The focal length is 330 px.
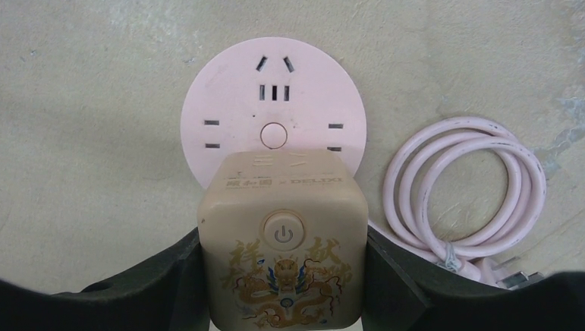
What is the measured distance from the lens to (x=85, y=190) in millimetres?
214

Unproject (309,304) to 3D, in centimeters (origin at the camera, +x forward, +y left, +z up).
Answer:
(11.3, -0.6, -4.8)

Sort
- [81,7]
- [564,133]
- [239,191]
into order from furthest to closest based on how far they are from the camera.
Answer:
[564,133]
[81,7]
[239,191]

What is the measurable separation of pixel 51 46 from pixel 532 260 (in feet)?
1.134

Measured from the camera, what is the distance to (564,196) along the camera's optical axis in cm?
22.3

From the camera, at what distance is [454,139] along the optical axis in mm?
208

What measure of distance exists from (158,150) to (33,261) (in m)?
0.127

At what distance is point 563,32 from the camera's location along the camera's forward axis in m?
0.193

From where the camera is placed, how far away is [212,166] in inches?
7.14

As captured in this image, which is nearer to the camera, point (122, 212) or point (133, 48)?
point (133, 48)

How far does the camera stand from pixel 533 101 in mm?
204

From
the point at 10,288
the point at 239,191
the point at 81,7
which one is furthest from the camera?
the point at 81,7

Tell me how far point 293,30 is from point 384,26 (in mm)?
52

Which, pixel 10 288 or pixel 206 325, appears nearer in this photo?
pixel 10 288

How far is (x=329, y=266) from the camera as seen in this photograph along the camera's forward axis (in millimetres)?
109

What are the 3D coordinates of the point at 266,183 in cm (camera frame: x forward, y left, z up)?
(11.4, 0.9, -0.6)

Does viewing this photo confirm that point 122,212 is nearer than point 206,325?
No

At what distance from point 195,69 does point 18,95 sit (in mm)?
109

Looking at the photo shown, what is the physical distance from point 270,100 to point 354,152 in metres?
0.053

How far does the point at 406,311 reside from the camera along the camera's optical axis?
0.265 feet

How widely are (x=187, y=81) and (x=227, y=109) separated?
4.2cm

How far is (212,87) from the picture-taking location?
0.556 ft

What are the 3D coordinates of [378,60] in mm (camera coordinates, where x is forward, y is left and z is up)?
(196, -51, 62)
